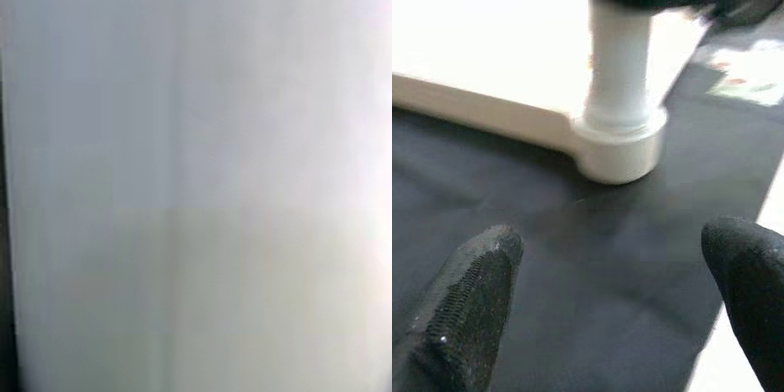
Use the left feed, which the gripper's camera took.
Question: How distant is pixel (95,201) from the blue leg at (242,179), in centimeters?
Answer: 1.1 cm

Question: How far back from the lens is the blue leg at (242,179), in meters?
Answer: 0.058 m

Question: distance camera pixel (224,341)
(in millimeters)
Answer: 62 mm

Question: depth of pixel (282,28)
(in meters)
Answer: 0.056 m

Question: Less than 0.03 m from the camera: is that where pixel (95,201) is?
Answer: No

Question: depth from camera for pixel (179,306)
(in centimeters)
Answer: 6.1 cm

